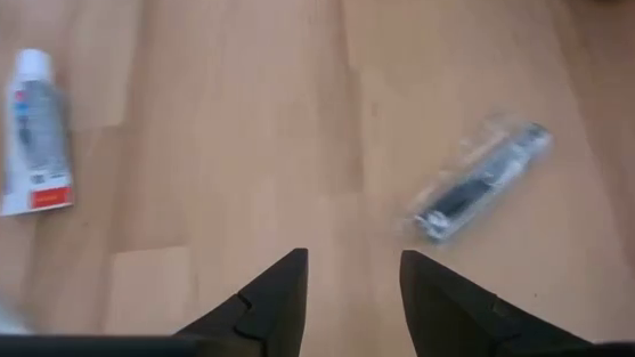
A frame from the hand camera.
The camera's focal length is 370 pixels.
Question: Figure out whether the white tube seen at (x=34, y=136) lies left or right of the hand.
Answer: left

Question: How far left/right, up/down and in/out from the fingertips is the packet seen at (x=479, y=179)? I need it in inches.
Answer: right 2.3 inches, up 0.2 inches and forward 2.6 inches

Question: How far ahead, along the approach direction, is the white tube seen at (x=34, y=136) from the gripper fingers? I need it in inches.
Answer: roughly 4.4 inches

